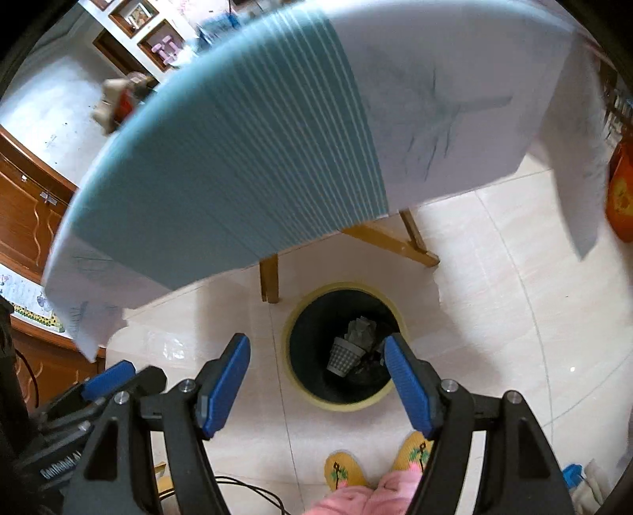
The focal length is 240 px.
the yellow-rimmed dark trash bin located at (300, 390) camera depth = 41 centimeters.
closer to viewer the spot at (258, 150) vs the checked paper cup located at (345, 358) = The spot at (258, 150).
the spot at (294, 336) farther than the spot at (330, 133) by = 37 centimeters.
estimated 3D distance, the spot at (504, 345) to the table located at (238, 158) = 67 centimeters.
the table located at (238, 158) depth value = 11 centimeters.
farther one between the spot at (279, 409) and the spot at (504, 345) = The spot at (279, 409).
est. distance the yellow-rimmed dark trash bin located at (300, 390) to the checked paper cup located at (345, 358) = 18 centimeters.
